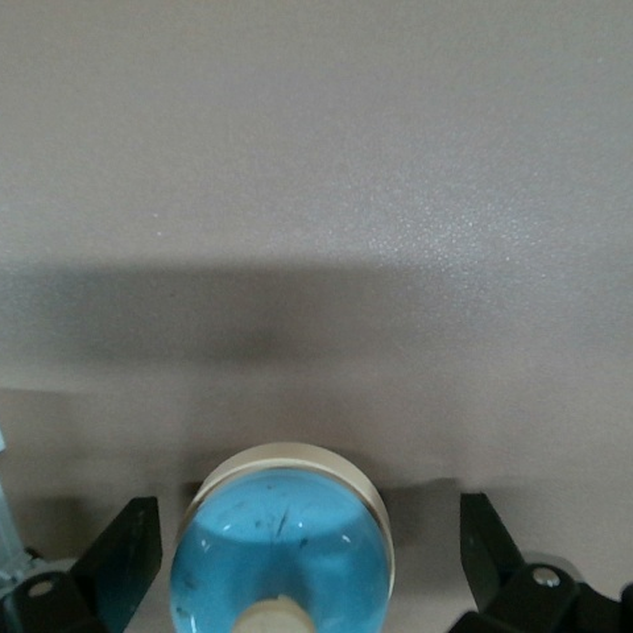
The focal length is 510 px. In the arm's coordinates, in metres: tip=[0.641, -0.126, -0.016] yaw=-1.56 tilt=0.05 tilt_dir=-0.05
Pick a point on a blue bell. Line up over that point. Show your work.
Blue bell: pixel (281, 549)
Where the gripper would land: (309, 504)
Gap right in the picture ~ -0.005 m
Gap up in the picture ~ 0.007 m (as if seen from straight overhead; perspective puts the point's pixel below the landing spot)
Picture right, in the arm's axes = (cos(yaw), sin(yaw)) = (cos(-1.56), sin(-1.56)) = (0.011, -1.000)
Picture up, in the arm's axes = (-sin(yaw), cos(yaw)) = (1.000, 0.011)
Move = gap right * picture right + gap up * picture up = -0.005 * (0.011, -1.000) + 0.007 * (1.000, 0.011) = (0.007, 0.005) m
Goal = tip + move = (0.641, -0.126) + (0.007, 0.005) = (0.648, -0.121) m
Distance to move = sqrt(0.007**2 + 0.005**2) = 0.009 m
Already lined up (within 0.02 m)? 0.009 < 0.02, so yes
